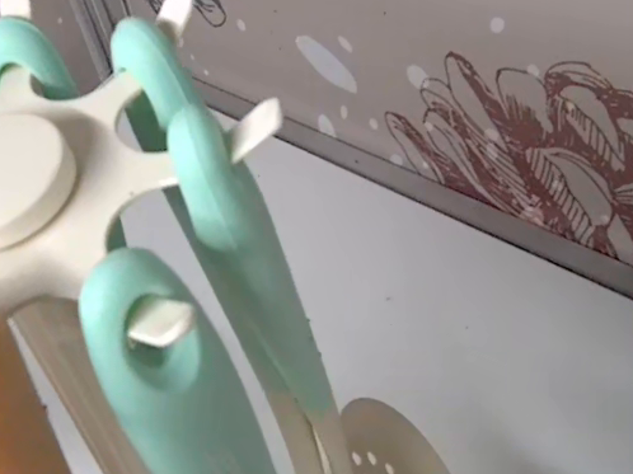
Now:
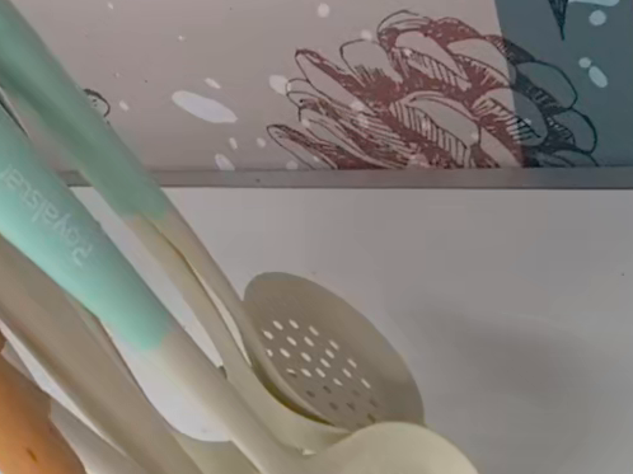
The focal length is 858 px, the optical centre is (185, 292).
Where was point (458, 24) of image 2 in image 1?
out of view
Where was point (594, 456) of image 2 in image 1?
out of view
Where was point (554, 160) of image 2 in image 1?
out of view
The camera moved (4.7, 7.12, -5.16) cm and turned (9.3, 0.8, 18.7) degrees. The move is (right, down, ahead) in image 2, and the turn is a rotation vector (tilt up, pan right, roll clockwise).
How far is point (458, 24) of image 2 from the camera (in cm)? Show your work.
Same point in image 1: out of view, so can't triangulate
Depth by eye ≈ 60.8 cm
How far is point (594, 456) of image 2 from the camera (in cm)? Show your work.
Same point in image 1: out of view, so can't triangulate
Depth by eye ≈ 47.4 cm
